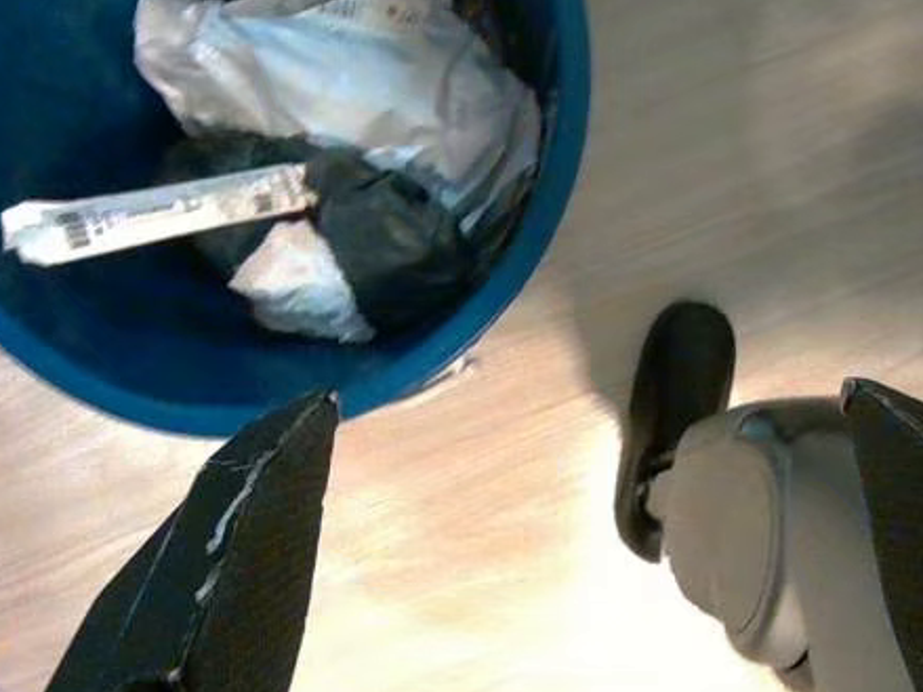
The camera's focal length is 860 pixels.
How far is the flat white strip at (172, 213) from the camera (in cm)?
39.3
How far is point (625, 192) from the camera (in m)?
0.615
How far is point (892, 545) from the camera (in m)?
0.098
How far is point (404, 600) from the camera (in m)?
0.614
